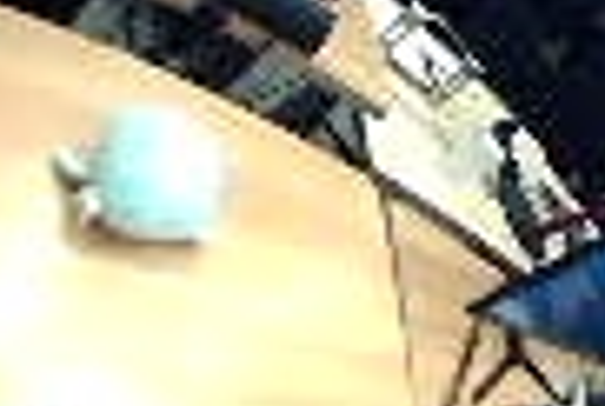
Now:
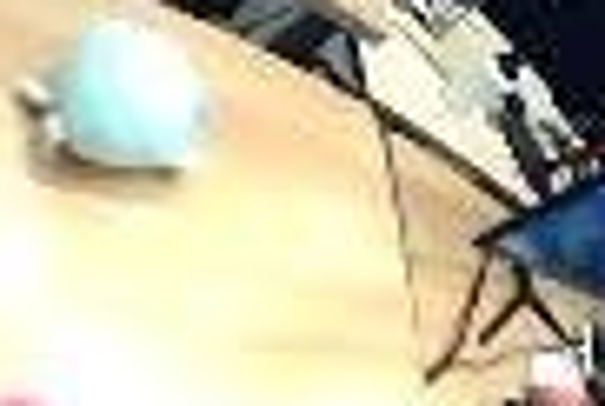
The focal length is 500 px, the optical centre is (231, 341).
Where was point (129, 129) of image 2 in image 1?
[157, 205]
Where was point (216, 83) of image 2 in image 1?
[235, 161]
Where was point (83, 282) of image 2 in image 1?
[110, 342]
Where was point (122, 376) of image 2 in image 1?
out of view
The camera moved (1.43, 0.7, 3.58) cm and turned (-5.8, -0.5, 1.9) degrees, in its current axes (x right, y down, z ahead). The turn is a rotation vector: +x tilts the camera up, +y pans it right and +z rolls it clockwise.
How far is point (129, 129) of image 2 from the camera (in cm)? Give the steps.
In image 1: (157, 205)
Lens distortion: too large to triangulate
Depth ≈ 33.0 cm
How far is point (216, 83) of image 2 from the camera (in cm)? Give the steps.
In image 1: (235, 161)
Lens distortion: too large to triangulate
Depth ≈ 48.7 cm
